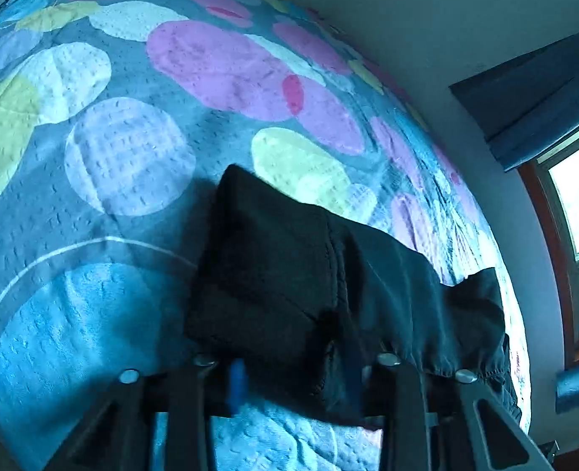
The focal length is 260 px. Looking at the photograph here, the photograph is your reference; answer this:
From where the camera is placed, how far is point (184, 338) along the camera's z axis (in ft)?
0.31

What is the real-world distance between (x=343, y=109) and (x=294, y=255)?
0.25 meters

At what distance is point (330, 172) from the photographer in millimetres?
215

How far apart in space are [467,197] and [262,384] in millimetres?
683

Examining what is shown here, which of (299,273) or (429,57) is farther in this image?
(429,57)

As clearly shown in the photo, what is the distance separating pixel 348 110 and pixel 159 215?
285 mm

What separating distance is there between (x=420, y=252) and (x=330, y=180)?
0.14 metres

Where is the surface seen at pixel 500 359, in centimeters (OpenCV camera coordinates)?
(23.9, 13.7, 19.7)

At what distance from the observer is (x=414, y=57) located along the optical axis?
66.2cm

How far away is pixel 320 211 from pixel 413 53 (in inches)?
34.93

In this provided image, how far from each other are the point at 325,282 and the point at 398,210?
176 millimetres

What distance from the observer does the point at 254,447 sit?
0.08 meters

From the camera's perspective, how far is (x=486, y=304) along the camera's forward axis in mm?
250

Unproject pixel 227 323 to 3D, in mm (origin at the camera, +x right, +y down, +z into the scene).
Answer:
(-24, 34, 96)

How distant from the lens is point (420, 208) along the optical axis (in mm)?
314

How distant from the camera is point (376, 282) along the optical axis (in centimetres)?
15.2

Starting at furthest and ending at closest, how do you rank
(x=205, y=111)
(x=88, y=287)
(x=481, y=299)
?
(x=481, y=299), (x=205, y=111), (x=88, y=287)

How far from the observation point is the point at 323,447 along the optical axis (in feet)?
0.30

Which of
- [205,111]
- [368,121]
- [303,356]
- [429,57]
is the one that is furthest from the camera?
[429,57]

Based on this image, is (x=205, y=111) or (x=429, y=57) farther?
(x=429, y=57)

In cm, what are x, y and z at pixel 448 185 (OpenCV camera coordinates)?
(34.4, -11.2, 48.6)

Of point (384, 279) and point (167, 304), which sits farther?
point (384, 279)

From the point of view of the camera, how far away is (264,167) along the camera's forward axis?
16.9 centimetres
